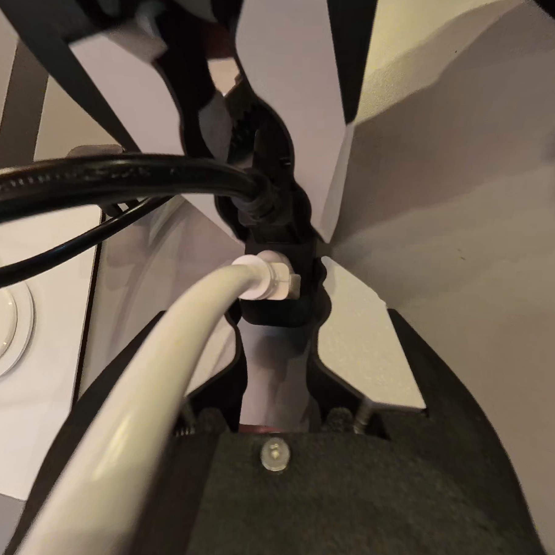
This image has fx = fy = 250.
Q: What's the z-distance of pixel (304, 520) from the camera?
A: 4.0 cm.
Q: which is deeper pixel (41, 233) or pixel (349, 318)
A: Pixel (41, 233).
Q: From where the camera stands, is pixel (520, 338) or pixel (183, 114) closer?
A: Pixel (183, 114).
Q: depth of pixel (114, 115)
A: 8.7 cm.
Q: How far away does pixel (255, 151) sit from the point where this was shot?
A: 13.5 cm.
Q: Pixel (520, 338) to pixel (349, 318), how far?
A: 10.7 cm.
